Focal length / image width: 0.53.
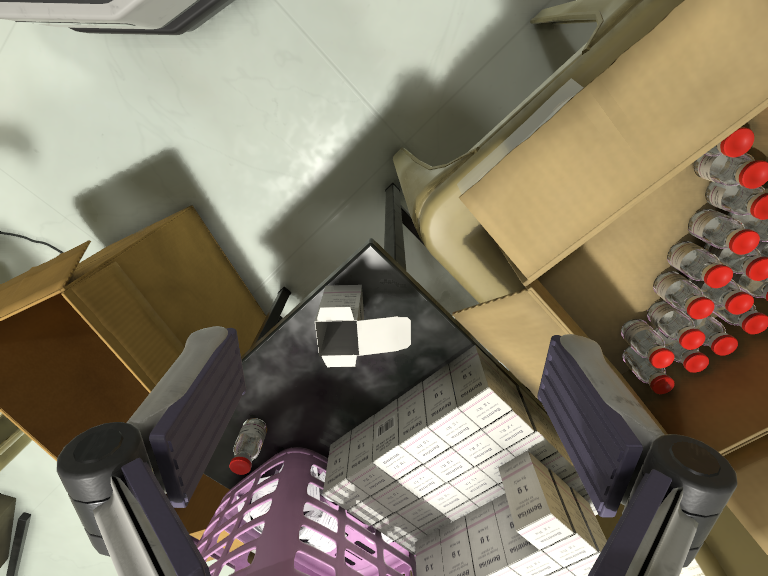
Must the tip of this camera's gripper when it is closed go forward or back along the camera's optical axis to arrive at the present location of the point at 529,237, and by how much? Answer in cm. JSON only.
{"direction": "forward", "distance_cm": 15.9}

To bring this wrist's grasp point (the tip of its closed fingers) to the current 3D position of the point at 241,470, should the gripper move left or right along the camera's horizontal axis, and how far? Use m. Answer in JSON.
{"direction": "left", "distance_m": 0.155}

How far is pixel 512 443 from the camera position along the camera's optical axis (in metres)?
0.41

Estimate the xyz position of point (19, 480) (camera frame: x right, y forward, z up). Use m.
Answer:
(-1.067, 1.220, -0.564)

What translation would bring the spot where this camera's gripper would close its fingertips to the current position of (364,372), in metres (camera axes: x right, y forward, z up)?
(-0.024, 0.326, -0.070)

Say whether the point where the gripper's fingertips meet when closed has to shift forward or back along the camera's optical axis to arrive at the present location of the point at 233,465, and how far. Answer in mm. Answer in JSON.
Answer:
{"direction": "forward", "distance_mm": 309}

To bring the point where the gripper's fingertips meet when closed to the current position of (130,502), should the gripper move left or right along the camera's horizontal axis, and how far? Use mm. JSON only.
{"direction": "left", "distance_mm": 49}

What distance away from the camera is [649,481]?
0.08m

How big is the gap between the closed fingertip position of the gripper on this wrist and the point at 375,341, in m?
0.23

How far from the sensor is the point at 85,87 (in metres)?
0.75

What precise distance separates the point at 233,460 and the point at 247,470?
0.02m

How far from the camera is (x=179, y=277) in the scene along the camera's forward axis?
2.364 feet

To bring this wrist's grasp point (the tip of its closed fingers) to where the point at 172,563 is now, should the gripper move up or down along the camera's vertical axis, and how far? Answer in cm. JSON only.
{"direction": "down", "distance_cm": 2.0}

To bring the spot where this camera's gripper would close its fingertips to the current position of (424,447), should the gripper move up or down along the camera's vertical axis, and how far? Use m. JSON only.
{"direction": "down", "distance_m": 0.136}

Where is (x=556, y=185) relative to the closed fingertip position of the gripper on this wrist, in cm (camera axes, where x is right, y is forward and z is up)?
(11.3, 14.5, 9.2)

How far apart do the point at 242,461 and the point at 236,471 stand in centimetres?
1.8

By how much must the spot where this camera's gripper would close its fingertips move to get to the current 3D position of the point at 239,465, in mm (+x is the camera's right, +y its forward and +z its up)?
(-156, 309, -165)

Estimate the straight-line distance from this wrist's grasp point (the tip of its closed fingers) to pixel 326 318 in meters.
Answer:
0.22

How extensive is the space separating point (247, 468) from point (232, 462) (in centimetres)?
1.7

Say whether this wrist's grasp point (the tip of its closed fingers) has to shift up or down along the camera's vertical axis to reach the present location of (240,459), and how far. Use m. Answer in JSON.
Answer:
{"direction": "down", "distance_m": 0.158}
